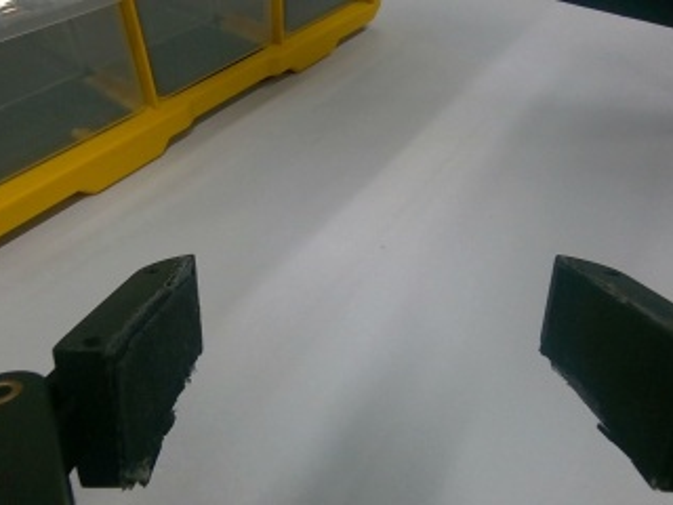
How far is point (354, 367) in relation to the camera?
0.20 metres

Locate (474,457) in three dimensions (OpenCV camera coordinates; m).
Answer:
(0.055, 0.082, 0.182)

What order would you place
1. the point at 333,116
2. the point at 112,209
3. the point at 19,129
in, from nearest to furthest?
the point at 19,129
the point at 112,209
the point at 333,116

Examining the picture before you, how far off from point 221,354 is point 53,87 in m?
0.16

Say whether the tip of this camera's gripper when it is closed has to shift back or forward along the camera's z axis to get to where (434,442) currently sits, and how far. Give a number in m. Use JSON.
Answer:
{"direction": "forward", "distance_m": 0.071}

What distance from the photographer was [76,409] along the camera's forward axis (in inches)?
2.52

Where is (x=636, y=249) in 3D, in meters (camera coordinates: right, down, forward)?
(0.174, -0.002, 0.265)

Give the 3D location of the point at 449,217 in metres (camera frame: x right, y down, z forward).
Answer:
(0.067, -0.021, 0.272)

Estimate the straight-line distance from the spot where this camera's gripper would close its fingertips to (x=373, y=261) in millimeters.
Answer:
133

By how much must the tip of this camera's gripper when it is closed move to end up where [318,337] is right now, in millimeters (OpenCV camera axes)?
(-17, 32, 101)

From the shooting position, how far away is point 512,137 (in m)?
0.33

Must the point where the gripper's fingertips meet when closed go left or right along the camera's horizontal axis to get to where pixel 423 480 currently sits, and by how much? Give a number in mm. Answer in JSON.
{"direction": "right", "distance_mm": 25}

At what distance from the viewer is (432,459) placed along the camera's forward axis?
181mm

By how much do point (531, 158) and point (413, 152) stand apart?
0.08 meters

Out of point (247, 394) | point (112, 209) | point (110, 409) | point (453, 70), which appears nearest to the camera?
point (110, 409)

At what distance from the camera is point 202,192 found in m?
0.27

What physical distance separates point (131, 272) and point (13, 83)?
104 mm

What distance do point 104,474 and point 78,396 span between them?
0.51 inches

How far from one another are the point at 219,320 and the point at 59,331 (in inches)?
2.85

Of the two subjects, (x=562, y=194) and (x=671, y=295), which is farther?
(x=562, y=194)

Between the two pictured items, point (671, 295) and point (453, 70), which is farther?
point (453, 70)

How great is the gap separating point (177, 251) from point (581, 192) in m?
0.25

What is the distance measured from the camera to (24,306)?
21.5cm

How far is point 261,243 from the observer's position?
251mm

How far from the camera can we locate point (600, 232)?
27.2cm

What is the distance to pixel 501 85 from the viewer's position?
38.3cm
